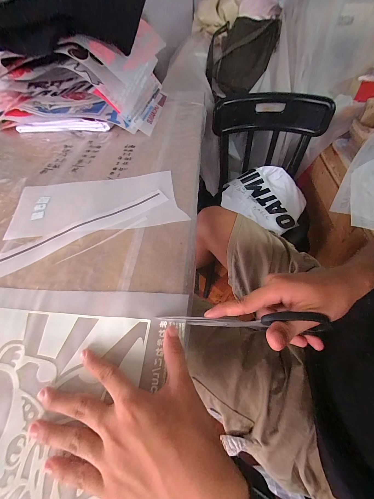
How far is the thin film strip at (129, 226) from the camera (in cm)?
33.4
